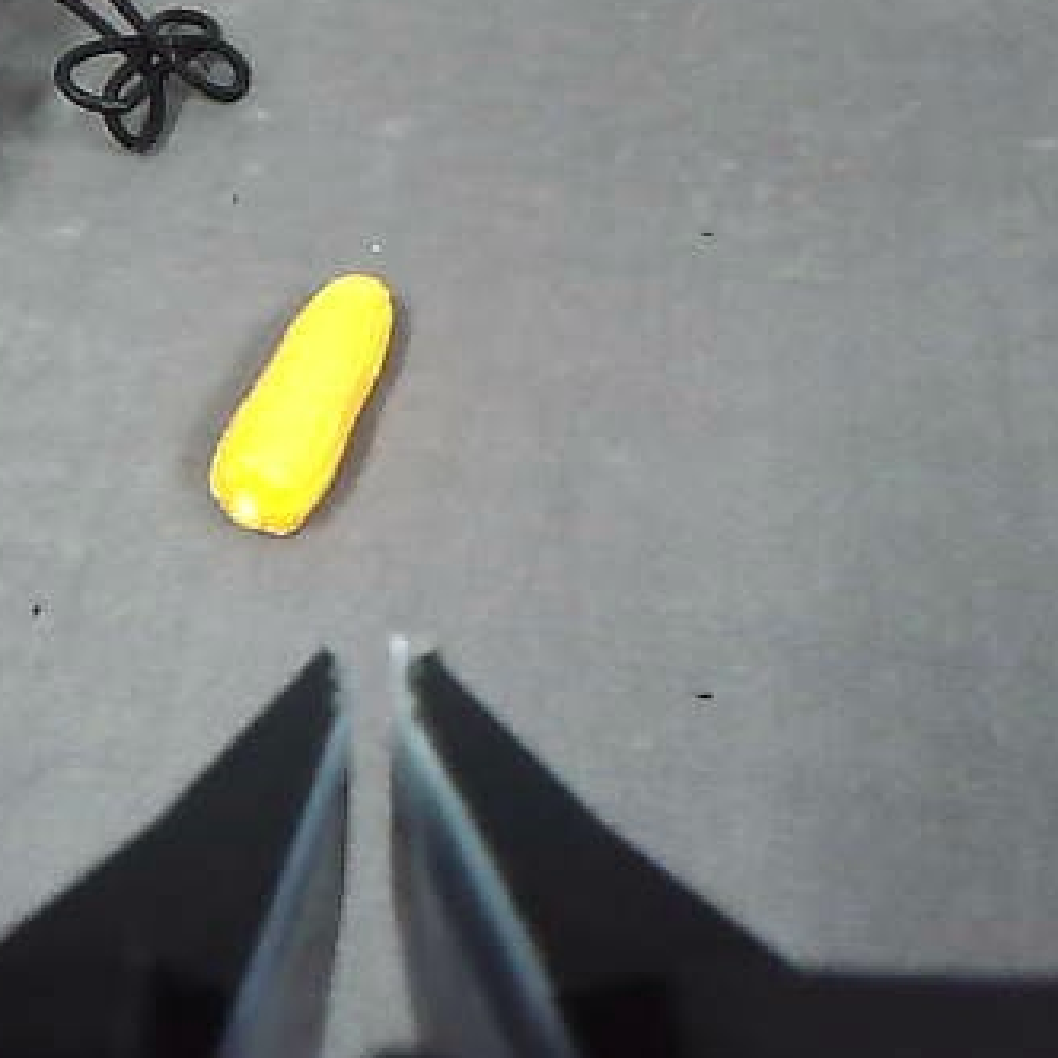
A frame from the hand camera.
(1) How wide does the yellow fruit at column 304, row 403 measure?
Solution: 0.045 m or so.
(2) the depth at the yellow fruit at column 304, row 403?
Solution: Maybe 0.552 m.
